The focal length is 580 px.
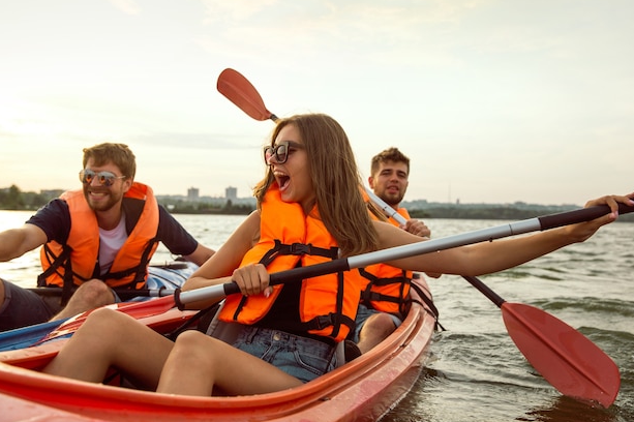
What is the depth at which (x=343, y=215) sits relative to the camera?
2490 millimetres

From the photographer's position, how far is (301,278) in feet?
7.65

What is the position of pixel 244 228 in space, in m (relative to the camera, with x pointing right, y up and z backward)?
(-0.33, -0.08, -2.62)

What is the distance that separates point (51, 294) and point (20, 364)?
2243mm

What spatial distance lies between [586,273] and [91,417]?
12470mm

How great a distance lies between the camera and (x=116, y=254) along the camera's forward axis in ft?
14.2

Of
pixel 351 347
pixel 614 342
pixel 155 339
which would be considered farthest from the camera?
pixel 614 342

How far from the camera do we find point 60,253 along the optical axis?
419 cm

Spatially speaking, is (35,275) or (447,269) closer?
(447,269)

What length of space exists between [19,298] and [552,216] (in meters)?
3.31

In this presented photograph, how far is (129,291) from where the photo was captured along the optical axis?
4.29 meters

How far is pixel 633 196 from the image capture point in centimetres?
240

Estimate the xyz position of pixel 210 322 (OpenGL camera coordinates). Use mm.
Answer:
(-478, -499, -2589)

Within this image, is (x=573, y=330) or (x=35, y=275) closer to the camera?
(x=573, y=330)

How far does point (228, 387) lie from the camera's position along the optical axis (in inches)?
82.0

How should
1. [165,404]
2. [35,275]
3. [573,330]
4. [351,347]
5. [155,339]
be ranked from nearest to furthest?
[165,404] → [155,339] → [351,347] → [573,330] → [35,275]

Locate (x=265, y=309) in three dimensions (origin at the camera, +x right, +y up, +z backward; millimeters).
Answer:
(-208, -398, -2322)

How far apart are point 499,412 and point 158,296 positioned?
2556 millimetres

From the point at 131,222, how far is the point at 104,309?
7.46 ft

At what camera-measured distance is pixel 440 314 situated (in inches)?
293

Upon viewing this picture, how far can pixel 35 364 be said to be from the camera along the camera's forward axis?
215 cm

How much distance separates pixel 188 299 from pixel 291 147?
30.5 inches
